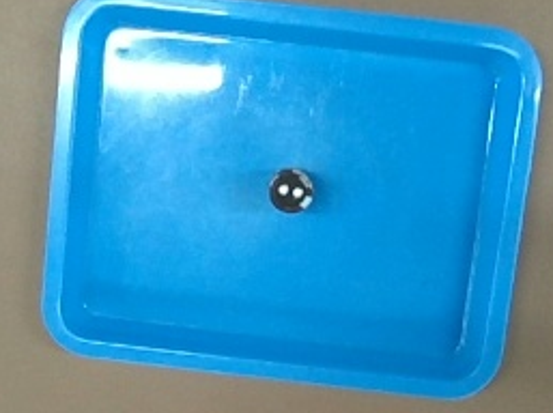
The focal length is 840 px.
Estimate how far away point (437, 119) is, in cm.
60.7
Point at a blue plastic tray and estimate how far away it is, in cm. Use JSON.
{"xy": [194, 97], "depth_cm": 60.8}
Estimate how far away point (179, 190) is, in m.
0.617
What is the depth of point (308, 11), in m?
0.572
